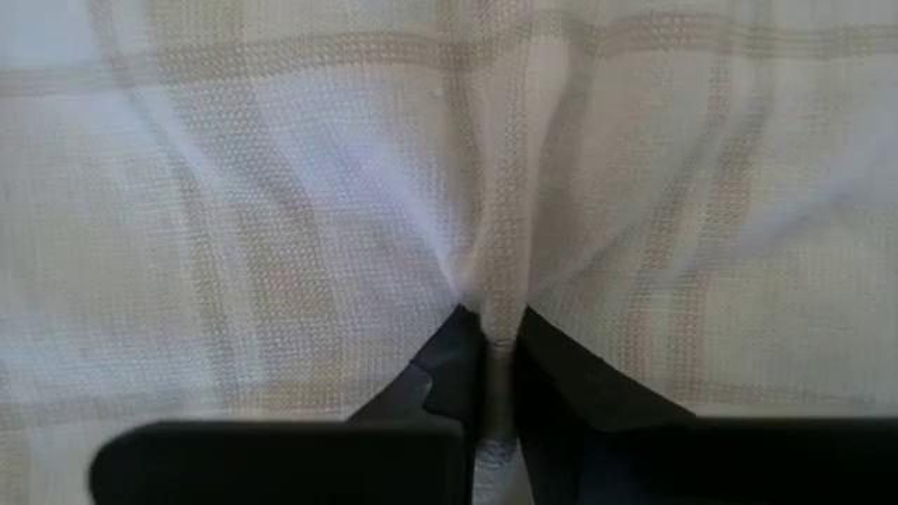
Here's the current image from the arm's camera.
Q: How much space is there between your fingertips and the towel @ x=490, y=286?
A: 1.7cm
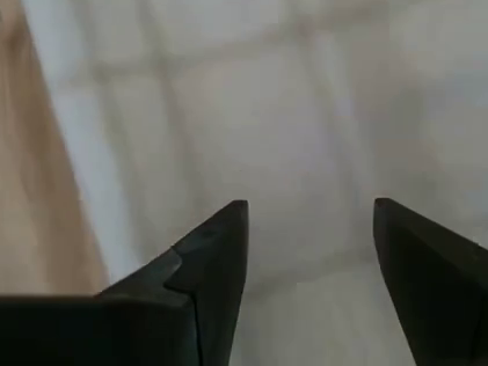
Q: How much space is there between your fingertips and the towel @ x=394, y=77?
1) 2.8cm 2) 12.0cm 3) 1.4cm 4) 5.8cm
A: 4) 5.8cm
